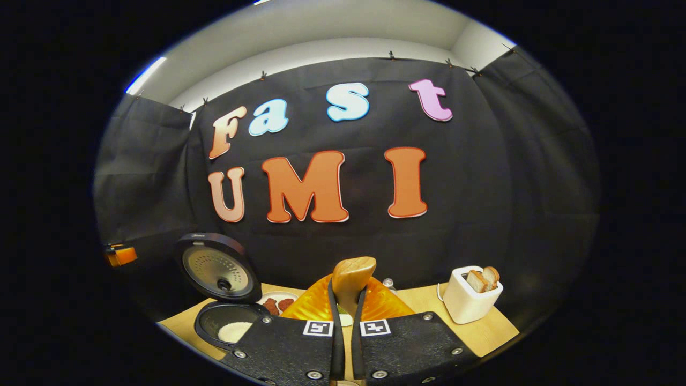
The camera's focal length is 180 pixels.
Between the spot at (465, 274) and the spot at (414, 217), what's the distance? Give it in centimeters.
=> Measured point to point, the spot at (465, 274) and the spot at (414, 217) are 33.4cm apart.
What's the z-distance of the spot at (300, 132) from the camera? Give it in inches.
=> The spot at (300, 132) sits 27.0in from the camera.
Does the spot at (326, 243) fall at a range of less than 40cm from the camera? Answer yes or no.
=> no
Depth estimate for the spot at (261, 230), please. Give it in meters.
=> The spot at (261, 230) appears at a camera distance of 0.742m.
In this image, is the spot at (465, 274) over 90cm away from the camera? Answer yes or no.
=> no
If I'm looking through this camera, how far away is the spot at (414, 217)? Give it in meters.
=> Looking through the camera, the spot at (414, 217) is about 0.646m away.
